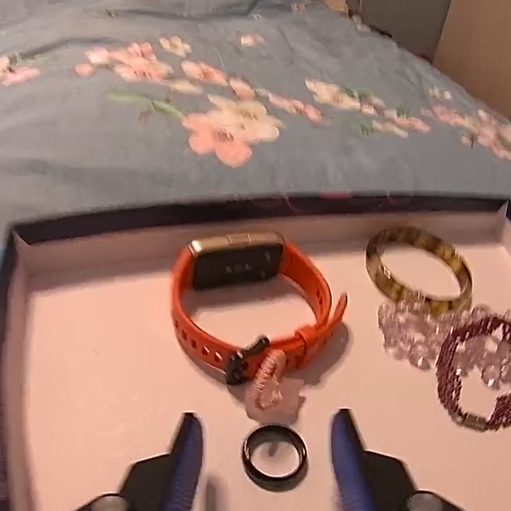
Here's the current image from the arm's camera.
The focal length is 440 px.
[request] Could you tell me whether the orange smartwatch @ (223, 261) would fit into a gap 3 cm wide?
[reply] no
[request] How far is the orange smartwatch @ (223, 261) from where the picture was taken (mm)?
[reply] 183 mm
